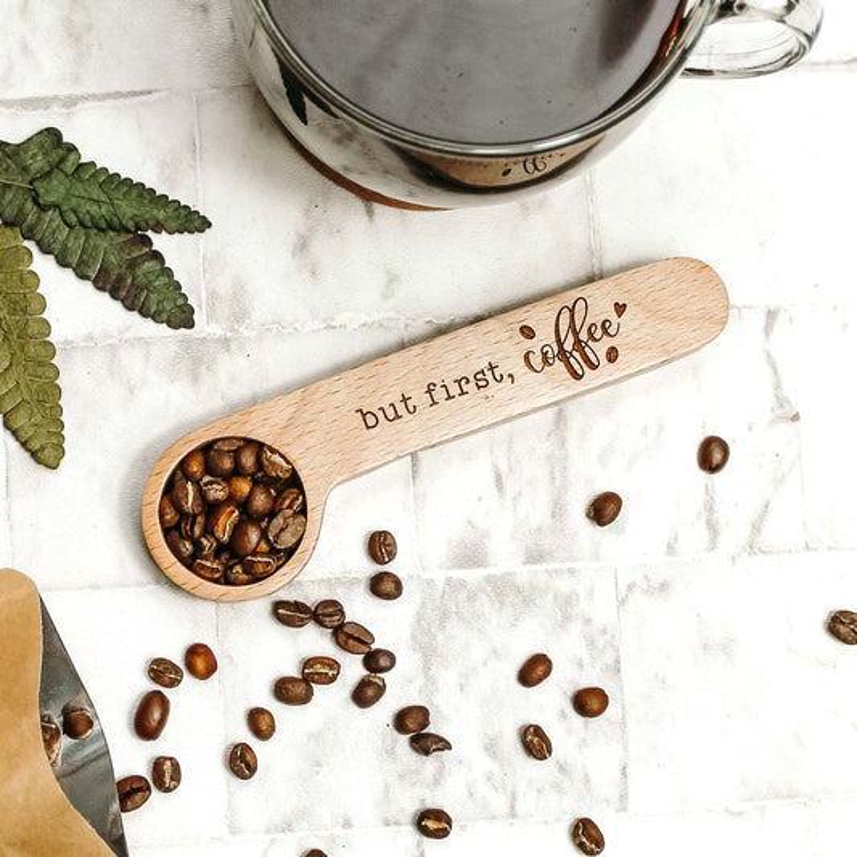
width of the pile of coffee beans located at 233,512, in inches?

approximately 1.6 inches

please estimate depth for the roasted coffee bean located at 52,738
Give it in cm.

approximately 45.7 centimetres

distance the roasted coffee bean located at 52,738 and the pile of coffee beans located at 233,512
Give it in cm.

approximately 7.7 centimetres

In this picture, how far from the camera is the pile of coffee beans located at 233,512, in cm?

approximately 46.1 centimetres

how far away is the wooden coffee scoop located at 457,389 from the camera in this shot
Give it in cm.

approximately 46.6 centimetres

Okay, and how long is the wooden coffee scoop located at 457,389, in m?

approximately 0.170 metres

